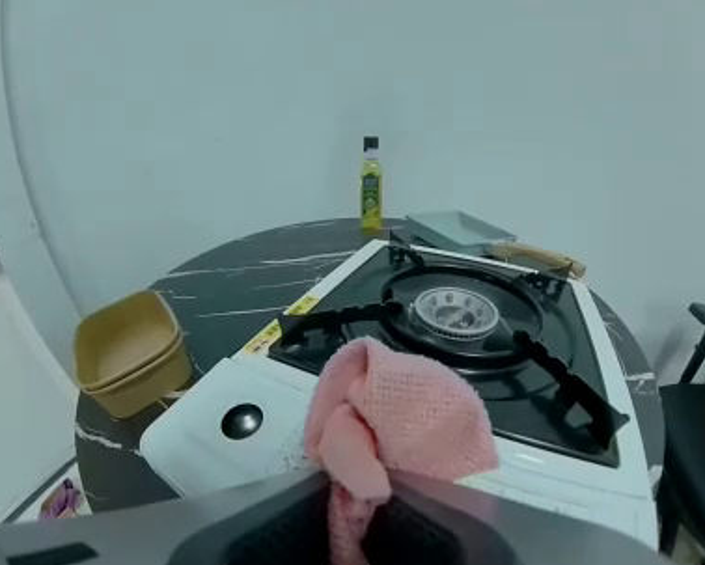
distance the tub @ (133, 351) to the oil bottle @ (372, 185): 56 centimeters.
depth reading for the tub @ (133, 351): 29 centimeters.
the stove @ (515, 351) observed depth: 16 centimeters.
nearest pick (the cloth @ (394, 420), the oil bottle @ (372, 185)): The cloth.
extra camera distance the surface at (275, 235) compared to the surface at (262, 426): 53 centimeters.
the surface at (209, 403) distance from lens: 14 centimeters.
